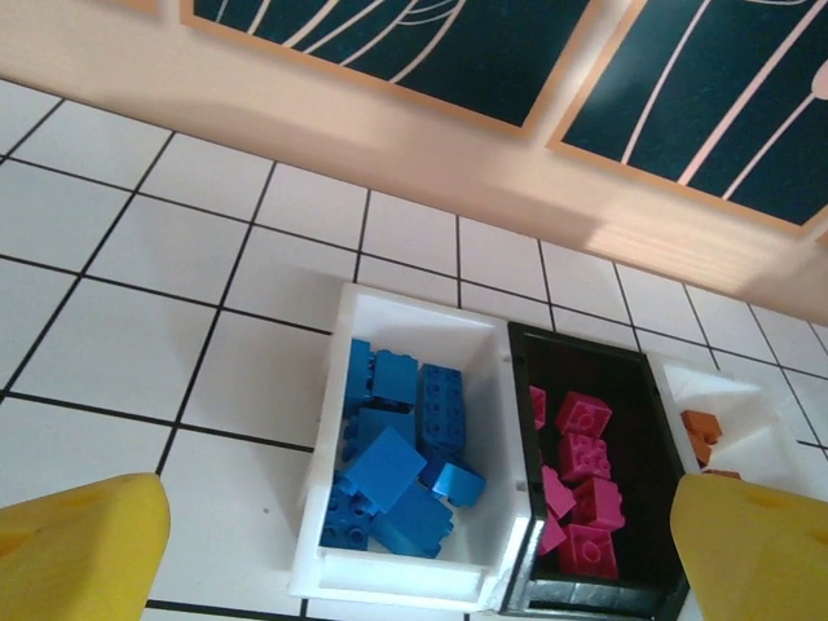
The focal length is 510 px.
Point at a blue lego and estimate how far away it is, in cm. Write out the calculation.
Pixel: (390, 465)
Opposite edges: (361, 497), (408, 443)
Apparent size = √((408 - 361)² + (497 - 443)²) = 72 px
Actual size ≈ 4.0 cm
Depth = focal length × actual size / apparent size = 510 × 4.0 / 72 = 28.3 cm
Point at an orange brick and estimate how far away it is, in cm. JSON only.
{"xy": [700, 423], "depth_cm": 43.5}
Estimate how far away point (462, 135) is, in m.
0.501
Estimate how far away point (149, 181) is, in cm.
44.9
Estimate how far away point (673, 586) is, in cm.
31.6
